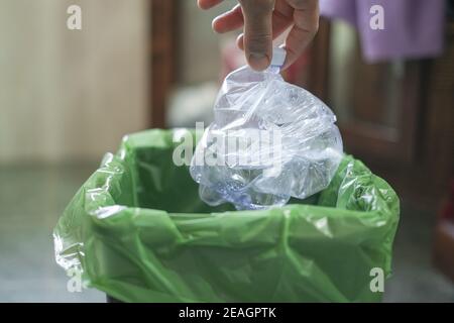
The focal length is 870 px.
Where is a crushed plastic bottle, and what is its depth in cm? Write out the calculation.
Position in the image: (266, 141)
Endpoints: (202, 198), (317, 99)
Size in the image = √((317 − 202)² + (198 − 99)²) = 152 px
Physical size ≈ 14.8 cm
Depth = focal length × physical size ÷ size in the image = 870 × 14.8 ÷ 152 = 84.7 cm
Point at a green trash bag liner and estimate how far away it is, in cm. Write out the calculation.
Position in the image: (223, 244)
Endpoints: (60, 223), (389, 247)
Size in the image = √((389 − 60)² + (247 − 223)²) = 330 px
Physical size ≈ 26.4 cm
Depth = focal length × physical size ÷ size in the image = 870 × 26.4 ÷ 330 = 69.6 cm
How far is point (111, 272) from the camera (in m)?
0.696
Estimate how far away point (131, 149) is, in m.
0.922
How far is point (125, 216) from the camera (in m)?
0.680
